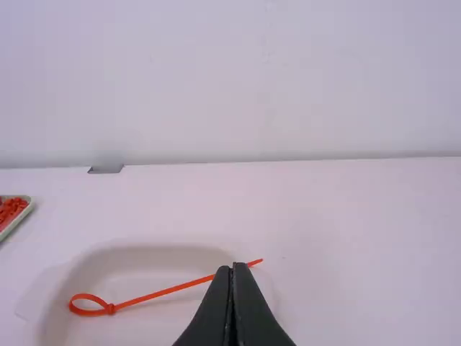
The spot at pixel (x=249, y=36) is 23.1 cm above the work surface.
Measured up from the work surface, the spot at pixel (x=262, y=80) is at 15.8 cm.
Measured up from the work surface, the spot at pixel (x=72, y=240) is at 0.0 cm.
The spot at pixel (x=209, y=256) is 2.4 cm above the work surface.
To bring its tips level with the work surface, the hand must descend 19.3 cm.
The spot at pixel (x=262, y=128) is 6.3 cm above the work surface.
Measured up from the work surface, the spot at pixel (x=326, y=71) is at 17.2 cm.
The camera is 27.1 cm above the work surface.
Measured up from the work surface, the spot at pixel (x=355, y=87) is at 14.2 cm.
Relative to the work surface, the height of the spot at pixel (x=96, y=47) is 22.0 cm.
